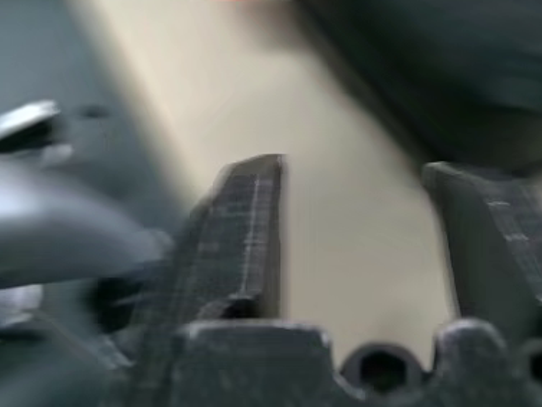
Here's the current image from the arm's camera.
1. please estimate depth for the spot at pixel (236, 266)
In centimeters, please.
Approximately 7.2 cm.
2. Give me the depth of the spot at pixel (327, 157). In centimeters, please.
Approximately 18.7 cm.
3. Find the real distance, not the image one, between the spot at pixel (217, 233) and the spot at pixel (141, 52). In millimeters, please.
Approximately 153 mm.
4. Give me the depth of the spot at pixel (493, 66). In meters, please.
Approximately 0.131 m.
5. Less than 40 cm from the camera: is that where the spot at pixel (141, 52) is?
Yes.
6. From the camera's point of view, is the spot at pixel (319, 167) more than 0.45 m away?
No.
